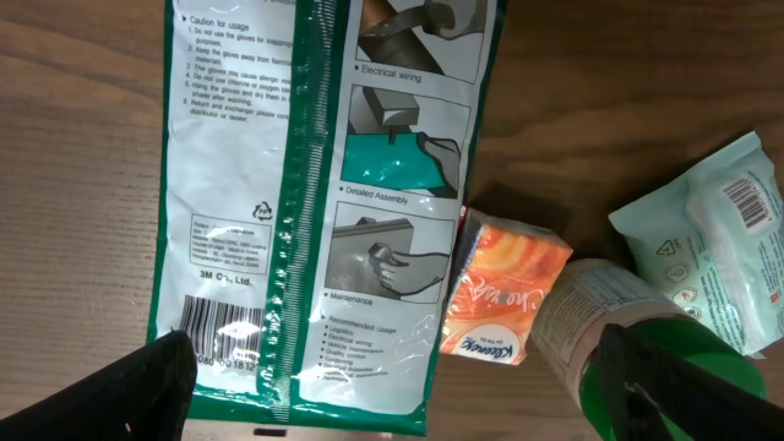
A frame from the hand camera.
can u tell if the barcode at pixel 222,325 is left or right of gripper Going by the photo, left.
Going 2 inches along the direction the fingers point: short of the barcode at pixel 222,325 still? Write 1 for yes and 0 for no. 1
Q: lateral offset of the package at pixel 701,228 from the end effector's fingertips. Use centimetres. My estimate is 16.1 centimetres right.
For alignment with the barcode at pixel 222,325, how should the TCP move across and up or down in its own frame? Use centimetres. You'd move 7.5 centimetres left and 4.7 centimetres down.
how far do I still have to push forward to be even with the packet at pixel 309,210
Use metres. Still 0.084 metres.
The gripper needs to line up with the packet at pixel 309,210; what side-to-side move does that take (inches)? Maybe 1.3 inches left.
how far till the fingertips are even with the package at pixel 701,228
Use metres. Around 0.113 metres forward.
